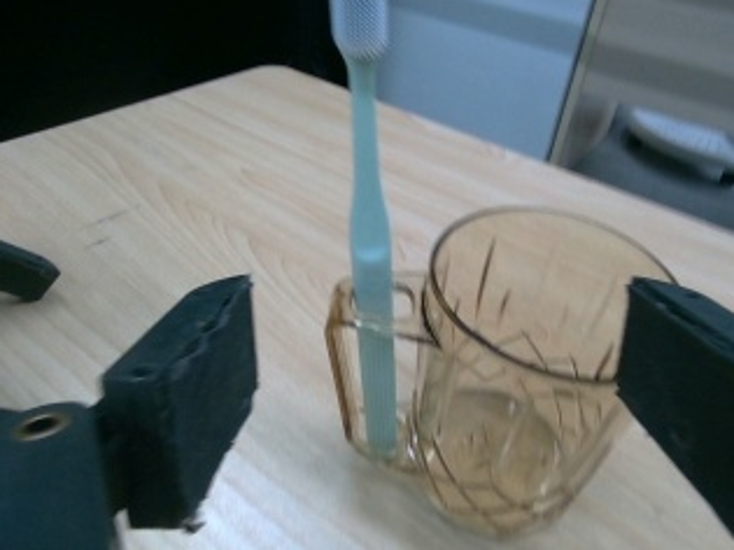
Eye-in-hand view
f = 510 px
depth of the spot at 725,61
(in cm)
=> 113.5
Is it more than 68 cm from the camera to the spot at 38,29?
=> yes
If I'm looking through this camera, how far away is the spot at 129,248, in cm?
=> 31.1
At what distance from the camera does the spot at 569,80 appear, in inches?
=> 52.9
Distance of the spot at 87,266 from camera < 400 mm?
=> yes
